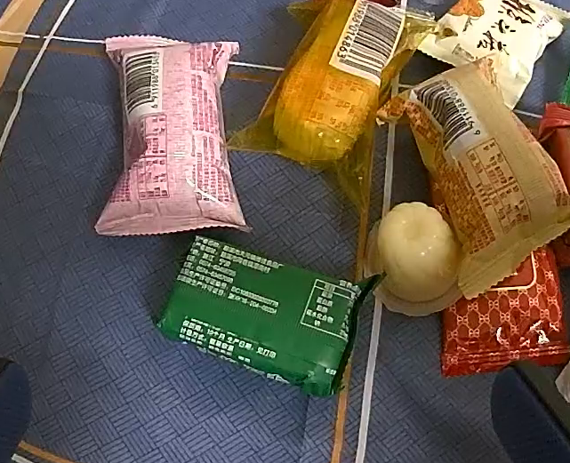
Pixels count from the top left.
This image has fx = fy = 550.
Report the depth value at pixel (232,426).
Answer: 0.213 m
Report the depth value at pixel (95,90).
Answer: 0.276 m
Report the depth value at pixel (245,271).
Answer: 0.212 m
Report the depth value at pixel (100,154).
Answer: 0.261 m
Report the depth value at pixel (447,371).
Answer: 0.217 m
